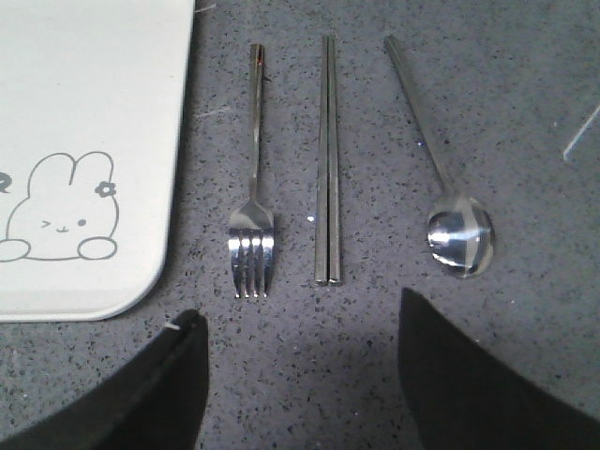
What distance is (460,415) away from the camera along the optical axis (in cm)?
8.0

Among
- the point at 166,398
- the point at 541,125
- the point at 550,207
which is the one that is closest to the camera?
the point at 166,398

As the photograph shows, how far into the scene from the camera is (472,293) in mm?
243

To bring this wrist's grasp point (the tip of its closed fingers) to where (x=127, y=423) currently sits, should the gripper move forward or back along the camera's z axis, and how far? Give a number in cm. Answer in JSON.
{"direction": "back", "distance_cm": 4.8}

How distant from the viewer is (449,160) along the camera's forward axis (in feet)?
0.93

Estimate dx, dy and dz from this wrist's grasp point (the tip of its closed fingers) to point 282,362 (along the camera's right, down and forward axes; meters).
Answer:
(-0.010, 0.040, 0.109)

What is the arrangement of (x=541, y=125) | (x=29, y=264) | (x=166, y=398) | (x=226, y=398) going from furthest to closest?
(x=541, y=125) → (x=29, y=264) → (x=226, y=398) → (x=166, y=398)

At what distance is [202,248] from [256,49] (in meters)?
0.15

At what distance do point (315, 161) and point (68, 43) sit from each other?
196mm

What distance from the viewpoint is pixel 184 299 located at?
9.45 inches

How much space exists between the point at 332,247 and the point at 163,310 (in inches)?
3.70

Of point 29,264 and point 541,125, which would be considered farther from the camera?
point 541,125

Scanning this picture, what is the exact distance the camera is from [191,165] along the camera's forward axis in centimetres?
28.0

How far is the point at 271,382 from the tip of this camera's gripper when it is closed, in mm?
116

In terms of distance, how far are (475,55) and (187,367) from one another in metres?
0.31

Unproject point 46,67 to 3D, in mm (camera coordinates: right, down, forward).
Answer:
(-169, -99, 314)

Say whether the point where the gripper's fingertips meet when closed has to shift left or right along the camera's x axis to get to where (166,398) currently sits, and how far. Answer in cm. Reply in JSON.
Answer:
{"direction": "left", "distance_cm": 2.7}

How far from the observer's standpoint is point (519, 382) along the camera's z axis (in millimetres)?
77

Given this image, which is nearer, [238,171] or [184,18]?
[238,171]

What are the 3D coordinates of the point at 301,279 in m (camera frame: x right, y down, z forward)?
(0.002, 0.035, 0.246)

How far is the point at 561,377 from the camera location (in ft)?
0.73

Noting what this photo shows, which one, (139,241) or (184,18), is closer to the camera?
(139,241)

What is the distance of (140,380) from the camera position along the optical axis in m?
0.08

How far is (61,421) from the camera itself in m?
0.07

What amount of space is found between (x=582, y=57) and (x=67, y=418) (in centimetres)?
37.6

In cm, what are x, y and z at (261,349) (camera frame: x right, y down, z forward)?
(-1.8, 6.7, 22.8)

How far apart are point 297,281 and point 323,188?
5.8 cm
